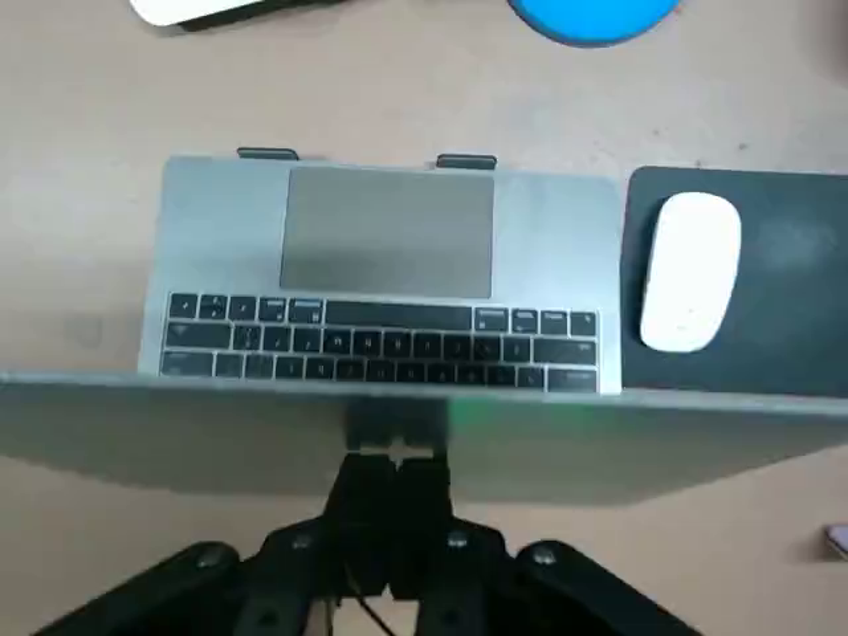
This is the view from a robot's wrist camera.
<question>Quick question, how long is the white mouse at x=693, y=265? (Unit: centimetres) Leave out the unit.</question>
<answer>11.1</answer>
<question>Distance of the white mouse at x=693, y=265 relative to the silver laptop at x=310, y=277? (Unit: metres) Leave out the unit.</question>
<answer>0.257</answer>
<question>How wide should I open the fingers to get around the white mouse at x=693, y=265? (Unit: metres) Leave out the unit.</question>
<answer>0.060</answer>
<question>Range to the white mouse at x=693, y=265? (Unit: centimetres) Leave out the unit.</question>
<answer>34.9</answer>
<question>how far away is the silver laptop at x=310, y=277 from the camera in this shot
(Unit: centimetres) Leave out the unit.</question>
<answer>32.5</answer>
